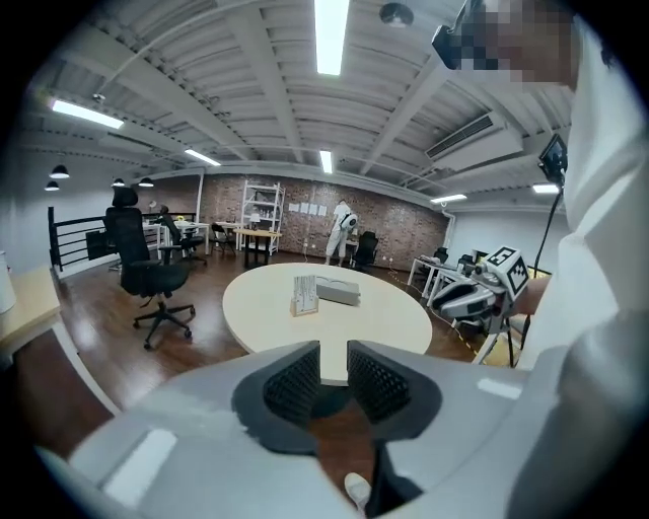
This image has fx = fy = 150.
For this image, determine the depth of the holder at (309, 312). No need to be exact. About 2 ft
How far would I have to move to get from the spot at pixel (297, 243) to the spot at pixel (457, 223) in a straight line? No need to be exact. About 16 ft
How far apart, point to point, are the holder at (309, 312) and the spot at pixel (277, 223)? No need to be exact. About 14 ft
Estimate the camera's range to the spot at pixel (457, 223). No need to be exact. About 12 ft
Distance to the spot at pixel (233, 219) exceeds distance to the spot at pixel (332, 128) by how much? No need to be exact. About 7 ft
Say whether the spot at pixel (225, 249) is located less than 20 ft from the camera that shot this. True or false? True
